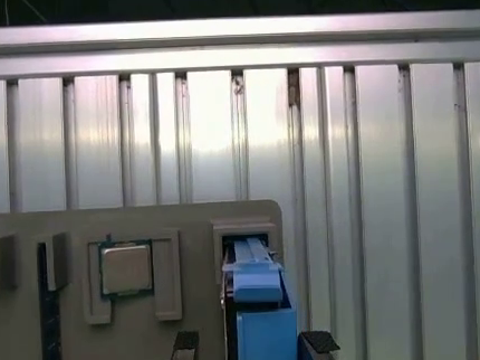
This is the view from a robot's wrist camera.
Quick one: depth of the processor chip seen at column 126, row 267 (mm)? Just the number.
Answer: 293
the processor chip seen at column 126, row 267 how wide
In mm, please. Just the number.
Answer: 33
